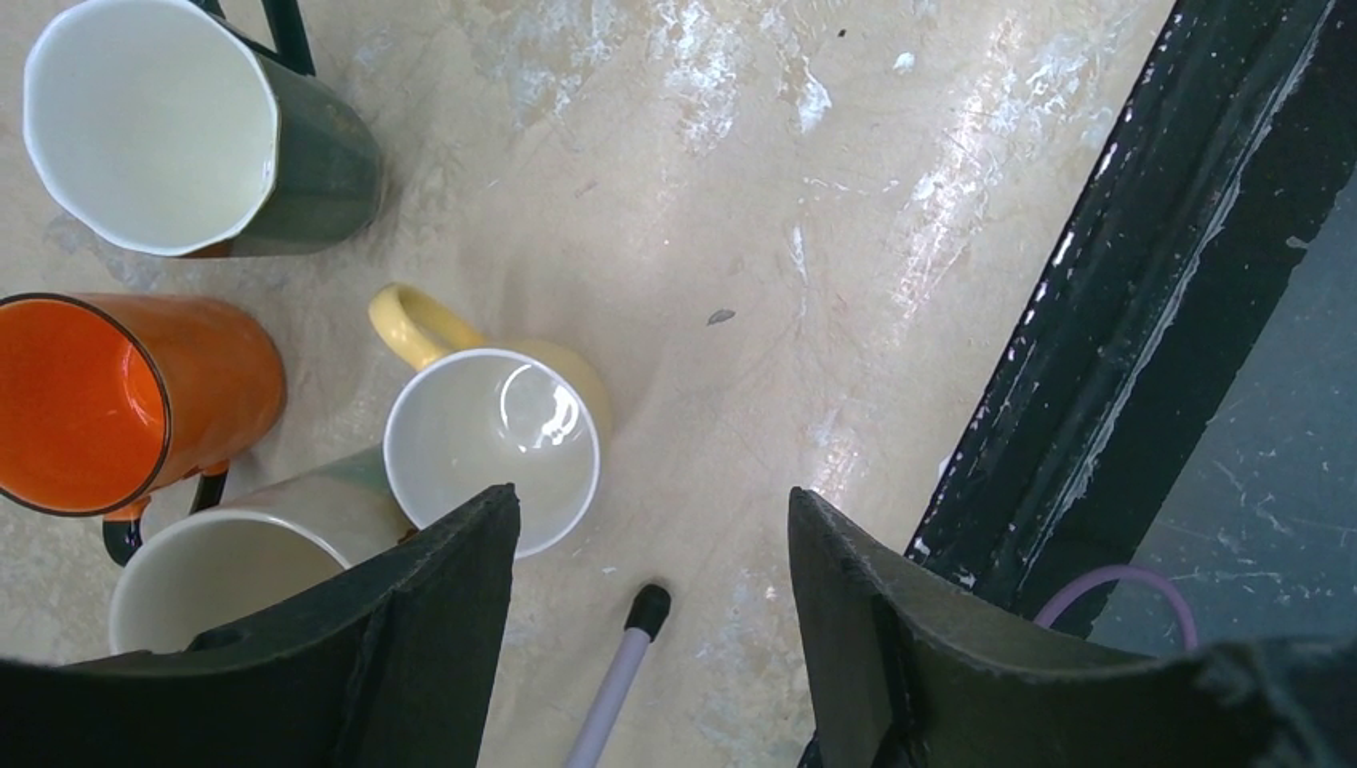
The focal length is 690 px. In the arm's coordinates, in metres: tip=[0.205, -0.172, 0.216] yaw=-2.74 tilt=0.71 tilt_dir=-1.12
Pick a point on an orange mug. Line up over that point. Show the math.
Orange mug: pixel (112, 392)
Where the gripper would land: (684, 384)
Gap right in the picture ≈ -0.281 m
Gap up in the picture ≈ -0.004 m
Picture right, in the arm's axes = (cos(yaw), sin(yaw)) = (cos(-2.74), sin(-2.74)) = (-0.920, -0.391)
Picture up, in the arm's axes = (-sin(yaw), cos(yaw)) = (0.391, -0.920)
Move = gap right · picture right + gap up · picture up = -0.281 · (-0.920, -0.391) + (-0.004) · (0.391, -0.920) = (0.257, 0.114) m
Target = tip + move = (0.205, -0.172) + (0.257, 0.114) = (0.462, -0.058) m
Length of the move = √(0.257² + 0.114²) = 0.281 m
Lined up already (within 0.02 m)? 0.281 ≥ 0.02, so no
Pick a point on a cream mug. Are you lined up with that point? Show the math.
Cream mug: pixel (224, 578)
Where the gripper would land: (684, 384)
Gap right in the picture ≈ -0.170 m
Gap up in the picture ≈ -0.062 m
Picture right, in the arm's axes = (cos(yaw), sin(yaw)) = (cos(-2.74), sin(-2.74)) = (-0.920, -0.391)
Picture up, in the arm's axes = (-sin(yaw), cos(yaw)) = (0.391, -0.920)
Move = gap right · picture right + gap up · picture up = -0.170 · (-0.920, -0.391) + (-0.062) · (0.391, -0.920) = (0.132, 0.124) m
Target = tip + move = (0.205, -0.172) + (0.132, 0.124) = (0.337, -0.048) m
Length of the move = √(0.132² + 0.124²) = 0.181 m
Lined up (within 0.02 m)? 0.181 ≥ 0.02, so no
